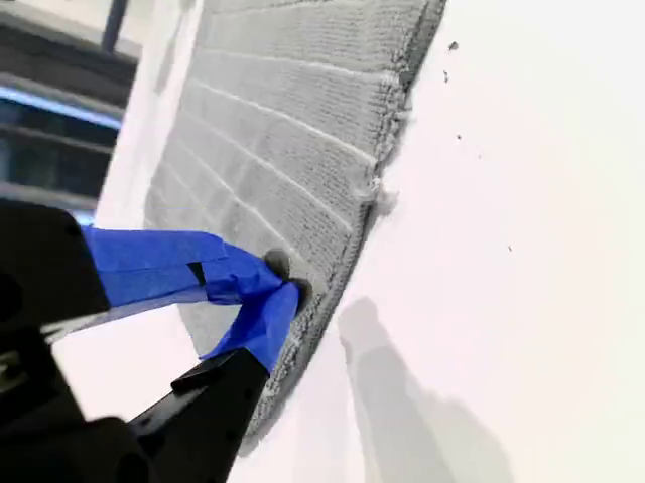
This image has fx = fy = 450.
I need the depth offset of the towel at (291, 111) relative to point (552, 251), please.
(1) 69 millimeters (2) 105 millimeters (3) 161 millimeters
2

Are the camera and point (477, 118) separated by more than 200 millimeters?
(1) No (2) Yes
1

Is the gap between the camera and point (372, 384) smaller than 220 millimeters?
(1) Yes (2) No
1

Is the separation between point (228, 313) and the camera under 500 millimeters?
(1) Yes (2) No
1

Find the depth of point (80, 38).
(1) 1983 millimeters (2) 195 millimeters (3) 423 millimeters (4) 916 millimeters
1

